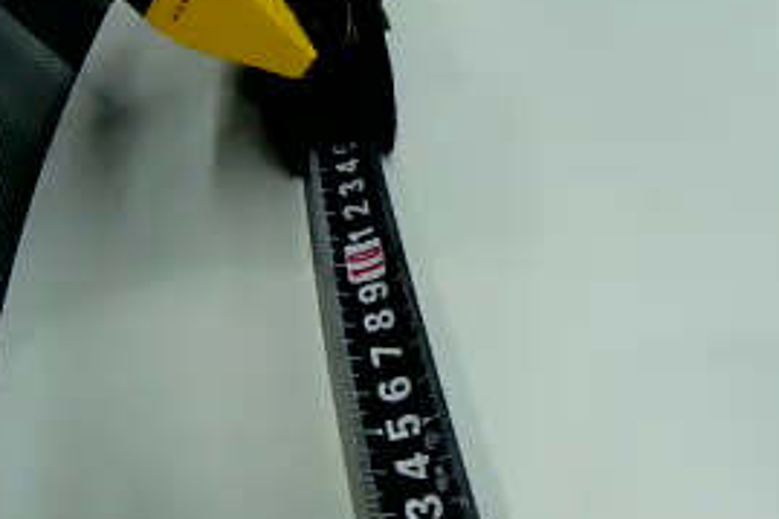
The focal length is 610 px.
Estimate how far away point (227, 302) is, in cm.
17.7
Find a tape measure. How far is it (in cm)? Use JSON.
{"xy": [415, 511], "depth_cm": 12.4}
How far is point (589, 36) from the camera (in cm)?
24.2
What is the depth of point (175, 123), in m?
0.23
